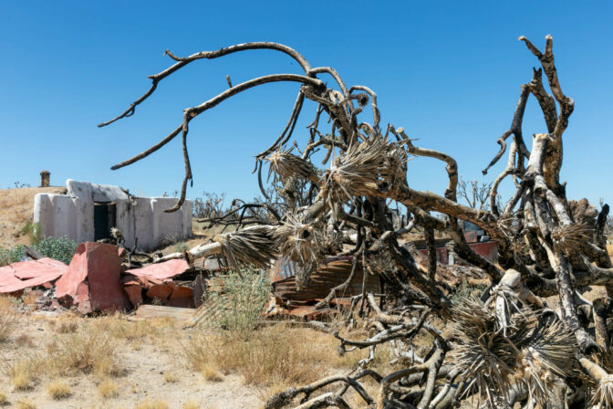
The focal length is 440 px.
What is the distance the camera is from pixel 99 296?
9602 millimetres

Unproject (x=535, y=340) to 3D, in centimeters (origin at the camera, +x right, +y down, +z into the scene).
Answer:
(77, 46, 147)

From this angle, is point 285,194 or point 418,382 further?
point 418,382

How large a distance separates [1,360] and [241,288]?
136 inches

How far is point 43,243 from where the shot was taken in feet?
56.0

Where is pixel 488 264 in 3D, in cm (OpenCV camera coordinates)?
(109, 36, 264)

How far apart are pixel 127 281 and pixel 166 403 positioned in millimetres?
6173

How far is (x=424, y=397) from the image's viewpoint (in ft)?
7.69

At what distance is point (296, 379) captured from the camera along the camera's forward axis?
212 inches

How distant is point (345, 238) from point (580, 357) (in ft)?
5.28

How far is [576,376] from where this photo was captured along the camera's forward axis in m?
1.68

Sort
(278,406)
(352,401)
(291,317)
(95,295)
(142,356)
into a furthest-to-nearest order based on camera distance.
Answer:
(95,295)
(291,317)
(142,356)
(352,401)
(278,406)

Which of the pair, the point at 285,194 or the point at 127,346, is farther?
the point at 127,346

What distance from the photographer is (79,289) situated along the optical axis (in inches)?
376

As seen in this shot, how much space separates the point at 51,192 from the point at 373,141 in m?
27.9

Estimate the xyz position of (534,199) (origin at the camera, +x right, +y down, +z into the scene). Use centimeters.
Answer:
(121, -3, 233)

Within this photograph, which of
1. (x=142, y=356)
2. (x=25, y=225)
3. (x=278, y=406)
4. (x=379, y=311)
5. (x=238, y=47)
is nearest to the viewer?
(x=238, y=47)

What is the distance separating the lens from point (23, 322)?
27.5ft

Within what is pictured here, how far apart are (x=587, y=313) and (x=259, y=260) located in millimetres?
2263

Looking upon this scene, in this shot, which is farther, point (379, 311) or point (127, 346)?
point (127, 346)

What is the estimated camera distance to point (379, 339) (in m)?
2.94

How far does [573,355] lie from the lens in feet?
5.22

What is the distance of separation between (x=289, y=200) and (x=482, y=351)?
1319 millimetres
